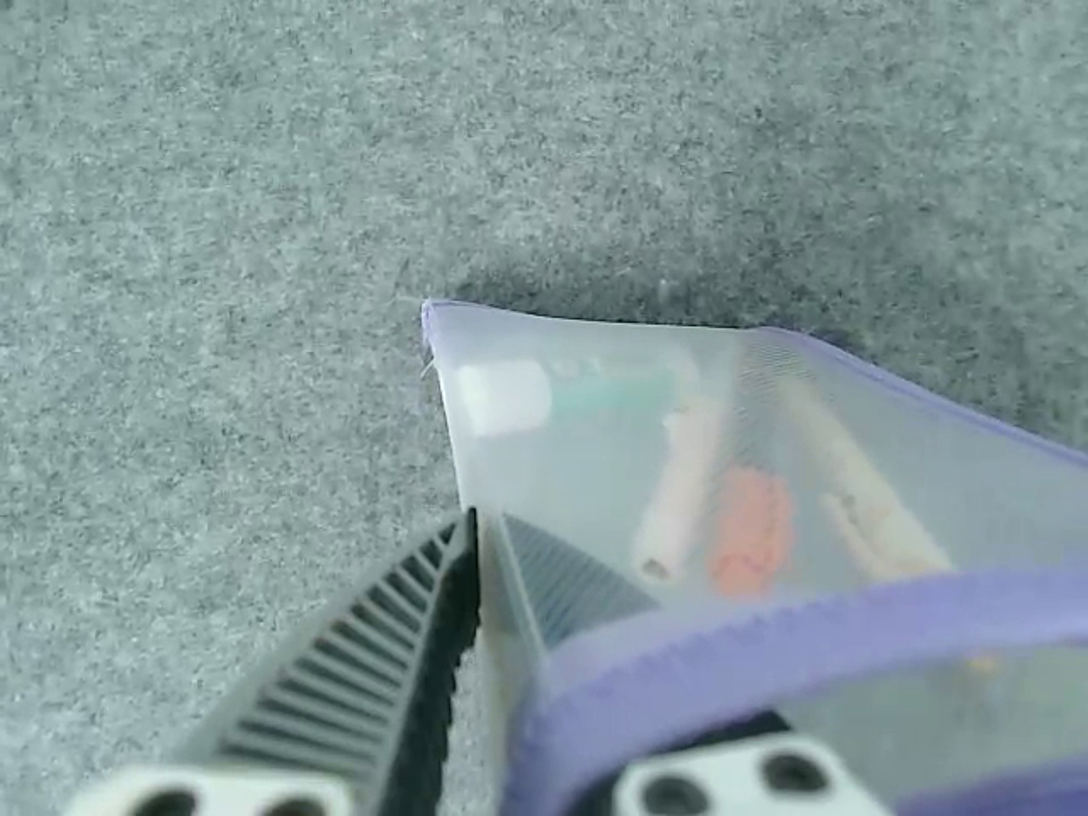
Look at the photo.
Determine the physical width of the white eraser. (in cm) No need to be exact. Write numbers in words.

Three centimetres

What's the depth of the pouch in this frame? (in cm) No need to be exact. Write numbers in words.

Twenty-five centimetres

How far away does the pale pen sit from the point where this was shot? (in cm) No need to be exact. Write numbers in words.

Twenty-five centimetres

